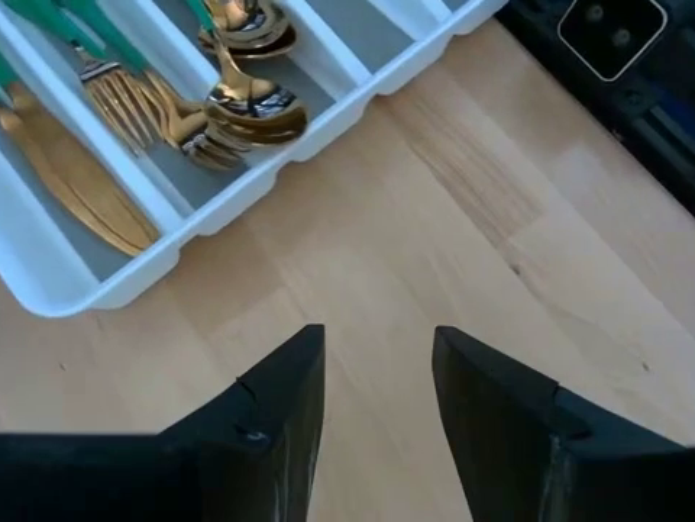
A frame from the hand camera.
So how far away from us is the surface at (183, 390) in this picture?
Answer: I'd say 20.6 cm.
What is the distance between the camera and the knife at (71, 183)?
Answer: 22.6 cm, roughly.
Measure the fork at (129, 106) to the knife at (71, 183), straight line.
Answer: 4.9 cm
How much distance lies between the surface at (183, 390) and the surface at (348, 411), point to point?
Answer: 7.5 cm
